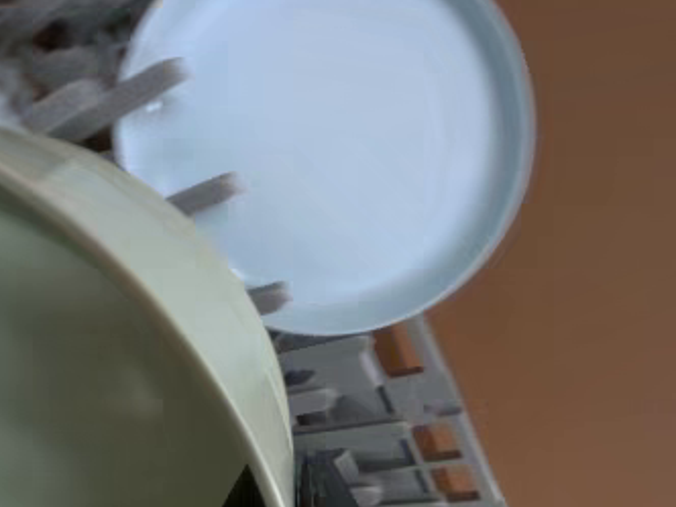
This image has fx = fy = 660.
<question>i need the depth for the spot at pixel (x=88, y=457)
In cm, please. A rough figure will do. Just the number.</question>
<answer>13</answer>
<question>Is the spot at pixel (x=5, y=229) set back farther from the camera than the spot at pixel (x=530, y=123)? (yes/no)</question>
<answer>no</answer>
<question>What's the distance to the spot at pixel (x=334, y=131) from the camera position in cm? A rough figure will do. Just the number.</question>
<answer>31</answer>
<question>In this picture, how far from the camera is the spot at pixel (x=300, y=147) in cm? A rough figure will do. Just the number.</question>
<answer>31</answer>
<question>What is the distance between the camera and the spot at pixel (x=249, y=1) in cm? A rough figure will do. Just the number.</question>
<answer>29</answer>
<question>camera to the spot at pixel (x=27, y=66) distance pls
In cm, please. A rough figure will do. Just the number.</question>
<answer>29</answer>
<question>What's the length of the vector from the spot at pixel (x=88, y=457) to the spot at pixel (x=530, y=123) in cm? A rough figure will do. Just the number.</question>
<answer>25</answer>
